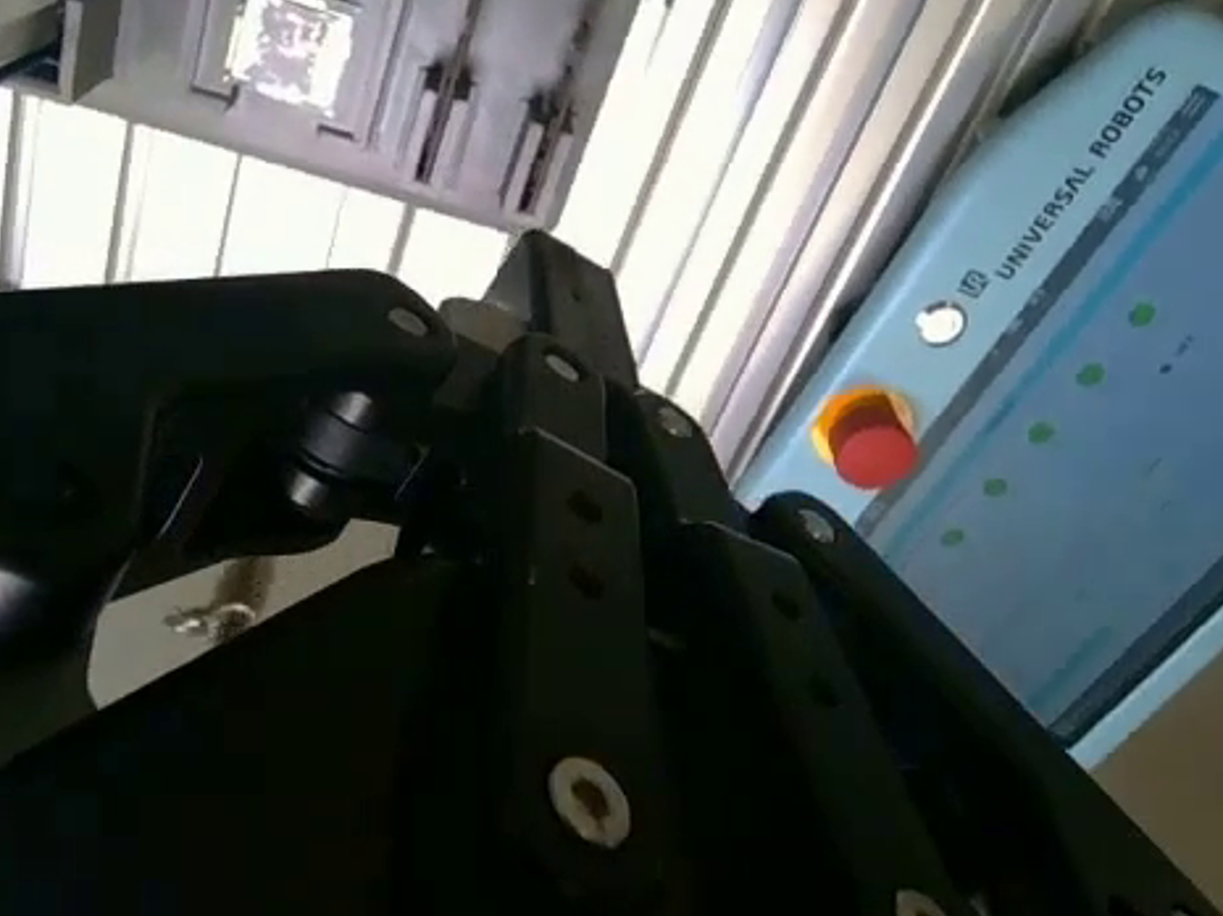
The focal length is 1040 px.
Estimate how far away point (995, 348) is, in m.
0.372
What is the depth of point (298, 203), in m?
0.379
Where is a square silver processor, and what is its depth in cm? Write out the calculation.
Position in the image: (293, 35)
Edge pixels: (236, 27), (349, 63)
Size in pixels = sqrt((349 - 236)^2 + (63 - 27)^2) = 119 px
True size ≈ 3.7 cm
Distance from the camera = focal length * true size / size in pixels = 1040 * 3.7 / 119 = 32.3 cm
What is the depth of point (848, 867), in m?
0.064
